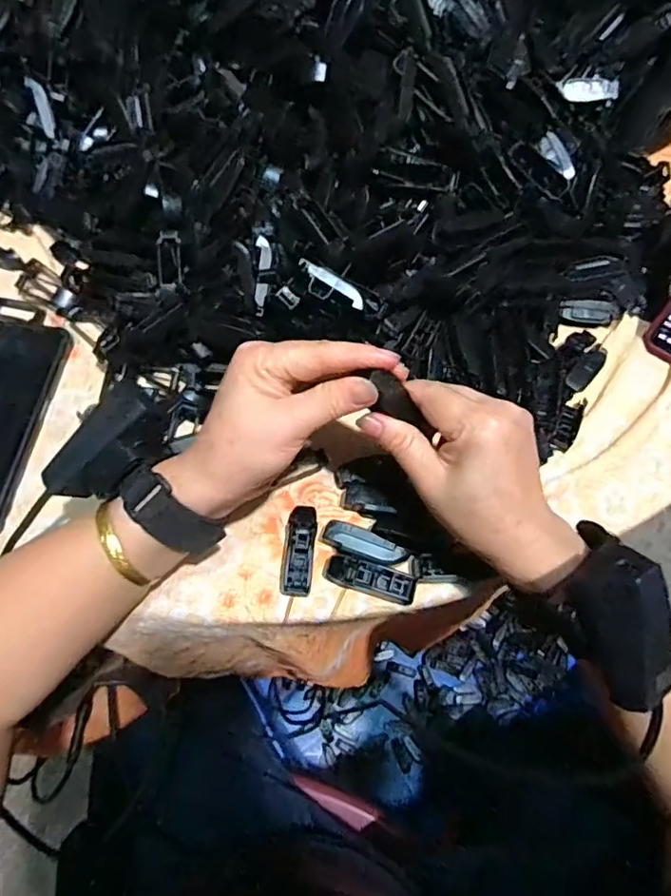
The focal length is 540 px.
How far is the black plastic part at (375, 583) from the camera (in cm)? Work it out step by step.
Opposite edges: (326, 565), (414, 592)
True size ≈ 5.9 cm
Apparent size = √((414 − 326)² + (592 − 565)²) = 92 px
Distance from the camera = focal length × true size ÷ apparent size = 540 × 5.9 ÷ 92 = 34.6 cm
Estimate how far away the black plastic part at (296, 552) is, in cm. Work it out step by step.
Opposite edges: (303, 505), (293, 597)
True size ≈ 6.0 cm
Apparent size = √((303 − 293)² + (597 − 505)²) = 93 px
Distance from the camera = focal length × true size ÷ apparent size = 540 × 6.0 ÷ 93 = 34.8 cm
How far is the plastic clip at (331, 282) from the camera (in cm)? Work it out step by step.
Opposite edges: (300, 260), (363, 309)
True size ≈ 5.5 cm
Apparent size = √((363 − 300)² + (309 − 260)²) = 80 px
Distance from the camera = focal length × true size ÷ apparent size = 540 × 5.5 ÷ 80 = 37.1 cm
